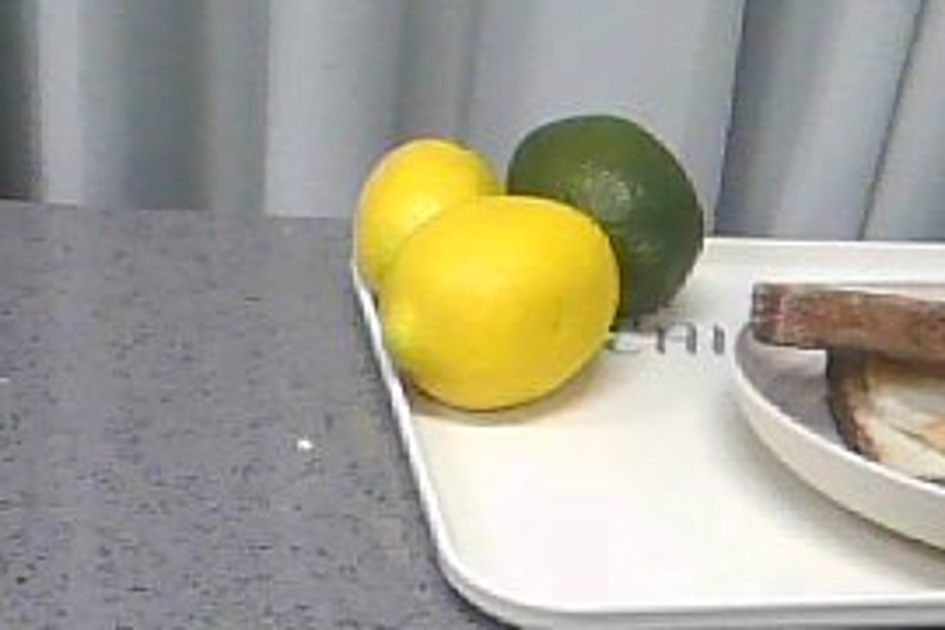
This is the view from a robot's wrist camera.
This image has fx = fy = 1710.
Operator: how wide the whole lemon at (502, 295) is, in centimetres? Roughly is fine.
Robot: approx. 7 centimetres
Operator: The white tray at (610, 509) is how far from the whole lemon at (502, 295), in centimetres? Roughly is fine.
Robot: approx. 7 centimetres
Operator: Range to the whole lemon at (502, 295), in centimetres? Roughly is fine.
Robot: approx. 51 centimetres
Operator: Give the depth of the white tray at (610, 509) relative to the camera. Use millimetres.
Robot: approx. 495 millimetres
